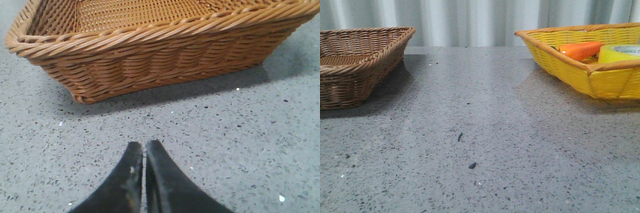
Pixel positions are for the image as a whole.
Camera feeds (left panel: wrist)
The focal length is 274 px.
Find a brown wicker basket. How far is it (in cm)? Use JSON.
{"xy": [158, 57], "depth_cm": 20.3}
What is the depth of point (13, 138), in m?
0.207
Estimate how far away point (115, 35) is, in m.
0.175
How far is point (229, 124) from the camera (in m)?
0.195
